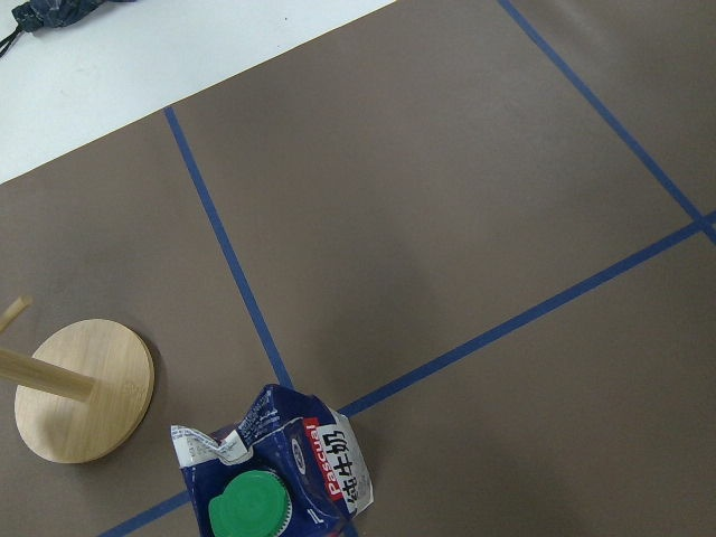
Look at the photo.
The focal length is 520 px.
Report the depth value at the spot at pixel (649, 135). (Unit: centimeters) Reply in plain English.
Approximately 51.1 centimetres.
Measure how far the spot at pixel (158, 403) and the spot at pixel (437, 254) are from each other. (Unit: centimeters) Reply in plain English.
Looks like 28.7 centimetres.
How far away from the viewer does the spot at pixel (660, 264) sit, in centimeters? Reply in plain English.
46.1 centimetres, roughly.
whether the spot at pixel (158, 403) is farther from the viewer than the spot at pixel (441, 85)
True or false?
false
